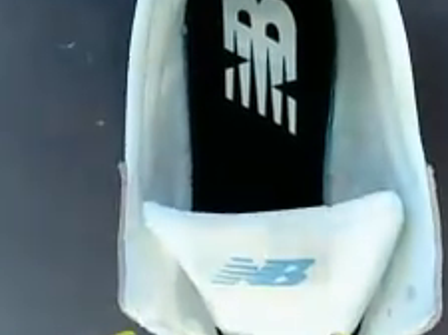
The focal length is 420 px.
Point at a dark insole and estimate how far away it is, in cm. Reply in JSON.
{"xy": [257, 12], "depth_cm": 15.3}
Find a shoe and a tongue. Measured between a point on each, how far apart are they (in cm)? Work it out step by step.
Shoe: pixel (291, 82), depth: about 16.0 cm
Tongue: pixel (291, 282), depth: about 12.1 cm
Difference across the image: about 6.8 cm
Depth difference = 16.0 - 12.1 = 3.9 cm
Straight-line distance = sqrt(difference across the image^2 + depth difference^2) = sqrt(6.8^2 + 3.9^2) = 7.8 cm
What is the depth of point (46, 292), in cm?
27.0
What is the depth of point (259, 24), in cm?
15.4
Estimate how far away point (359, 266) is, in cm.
11.6
